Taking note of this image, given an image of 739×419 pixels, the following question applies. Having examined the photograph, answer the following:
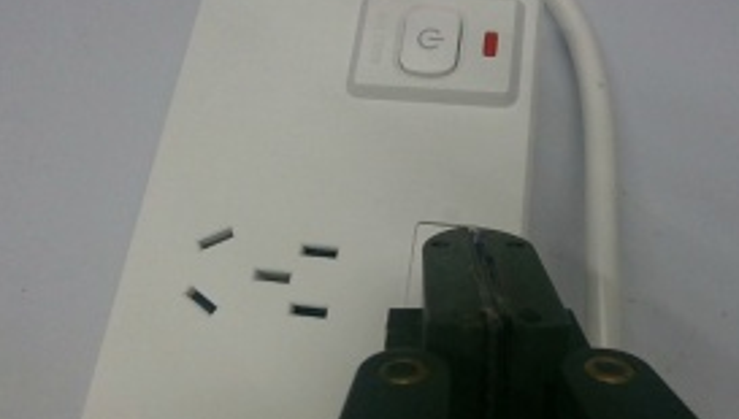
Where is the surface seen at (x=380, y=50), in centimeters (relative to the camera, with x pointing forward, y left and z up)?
(13.9, -0.3, 3.7)

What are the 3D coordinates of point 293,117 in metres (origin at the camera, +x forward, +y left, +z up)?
(0.139, 0.017, 0.021)

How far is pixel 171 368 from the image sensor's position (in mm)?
123

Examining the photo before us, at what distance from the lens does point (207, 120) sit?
143mm

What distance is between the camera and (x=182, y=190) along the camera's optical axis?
138 mm

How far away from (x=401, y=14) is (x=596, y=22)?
59 millimetres

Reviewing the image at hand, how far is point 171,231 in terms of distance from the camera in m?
0.134

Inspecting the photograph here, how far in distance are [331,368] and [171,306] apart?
0.038 meters

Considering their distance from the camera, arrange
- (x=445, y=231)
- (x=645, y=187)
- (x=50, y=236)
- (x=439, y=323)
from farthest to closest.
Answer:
1. (x=50, y=236)
2. (x=645, y=187)
3. (x=445, y=231)
4. (x=439, y=323)

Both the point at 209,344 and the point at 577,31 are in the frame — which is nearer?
the point at 209,344

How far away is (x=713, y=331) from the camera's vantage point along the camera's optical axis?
0.415 ft

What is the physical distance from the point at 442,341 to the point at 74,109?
0.155 metres

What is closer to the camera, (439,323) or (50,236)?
(439,323)

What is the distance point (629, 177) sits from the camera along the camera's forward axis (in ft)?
0.470

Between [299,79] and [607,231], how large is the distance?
79 millimetres

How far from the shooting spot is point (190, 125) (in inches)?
5.65

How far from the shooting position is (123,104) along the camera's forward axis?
7.09 inches

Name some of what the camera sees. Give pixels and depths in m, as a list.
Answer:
- power switch [431,44]: 0.136 m
